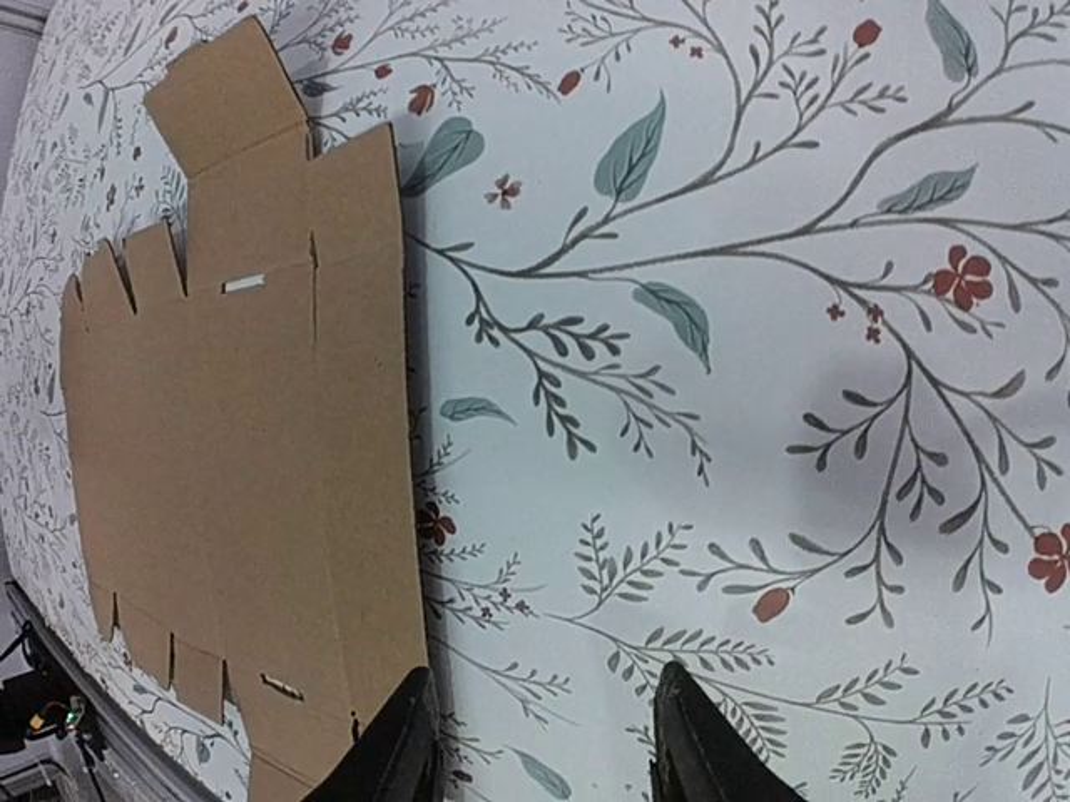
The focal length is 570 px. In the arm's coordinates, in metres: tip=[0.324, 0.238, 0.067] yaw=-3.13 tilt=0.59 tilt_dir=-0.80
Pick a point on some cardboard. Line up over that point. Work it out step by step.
Cardboard: at (236, 376)
Going straight down, the gripper lands at: (634, 586)
Error right in the image: about -0.162 m
Error up in the image: about 0.062 m
Image right, in the arm's axes = (cos(yaw), sin(yaw)) = (cos(-3.13), sin(-3.13)) = (-1.000, -0.012)
Image up, in the arm's axes = (-sin(yaw), cos(yaw)) = (0.012, -1.000)
Move = error right * image right + error up * image up = -0.162 * (-1.000, -0.012) + 0.062 * (0.012, -1.000) = (0.163, -0.060) m
Goal = tip + move = (0.324, 0.238) + (0.163, -0.060) = (0.487, 0.178) m
Distance to move = sqrt(0.163^2 + (-0.060)^2) = 0.174 m
Lined up already (within 0.02 m)? 0.174 >= 0.02, so no
